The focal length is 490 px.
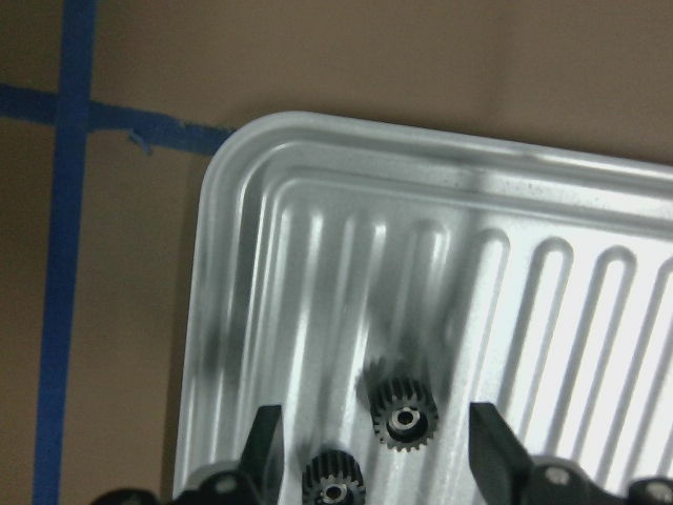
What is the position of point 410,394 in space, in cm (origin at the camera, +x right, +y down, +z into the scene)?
(2.3, 4.6, 15.8)

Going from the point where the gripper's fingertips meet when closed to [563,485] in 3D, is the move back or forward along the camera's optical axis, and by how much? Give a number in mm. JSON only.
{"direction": "back", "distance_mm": 55}

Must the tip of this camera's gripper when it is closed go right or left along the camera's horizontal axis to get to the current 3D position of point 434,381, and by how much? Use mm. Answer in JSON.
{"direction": "right", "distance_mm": 21}

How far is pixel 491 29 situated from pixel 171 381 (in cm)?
15.4

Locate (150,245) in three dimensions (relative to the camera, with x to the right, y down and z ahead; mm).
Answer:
(-62, -2, 161)

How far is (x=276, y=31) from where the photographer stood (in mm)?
147

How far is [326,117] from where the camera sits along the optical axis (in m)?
0.14

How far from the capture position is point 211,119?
0.15 meters

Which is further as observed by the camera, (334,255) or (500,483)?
(334,255)

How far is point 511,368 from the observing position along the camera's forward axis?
166 millimetres

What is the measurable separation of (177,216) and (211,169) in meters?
0.03

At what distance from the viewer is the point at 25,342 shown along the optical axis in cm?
16.9

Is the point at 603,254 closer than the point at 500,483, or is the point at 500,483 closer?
the point at 500,483

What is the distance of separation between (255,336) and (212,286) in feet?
0.07

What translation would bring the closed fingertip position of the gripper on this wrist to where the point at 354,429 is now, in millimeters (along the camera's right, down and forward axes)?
(-6, 5, 12)

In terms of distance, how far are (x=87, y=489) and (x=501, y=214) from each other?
178mm

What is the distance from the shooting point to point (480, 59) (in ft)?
0.48

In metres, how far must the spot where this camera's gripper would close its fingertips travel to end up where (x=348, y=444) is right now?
0.02

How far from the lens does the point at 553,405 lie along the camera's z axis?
16.9 cm

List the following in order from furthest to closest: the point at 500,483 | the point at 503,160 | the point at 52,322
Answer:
the point at 52,322, the point at 503,160, the point at 500,483

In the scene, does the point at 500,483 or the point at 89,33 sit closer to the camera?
the point at 500,483

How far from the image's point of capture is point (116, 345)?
168 mm

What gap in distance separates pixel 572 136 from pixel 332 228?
0.262 feet

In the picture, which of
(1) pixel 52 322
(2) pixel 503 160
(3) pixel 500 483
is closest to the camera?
(3) pixel 500 483

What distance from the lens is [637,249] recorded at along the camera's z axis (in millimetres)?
157

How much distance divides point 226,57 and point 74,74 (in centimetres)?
4.8

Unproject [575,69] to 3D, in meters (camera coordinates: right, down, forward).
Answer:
(0.072, -0.055, 0.148)
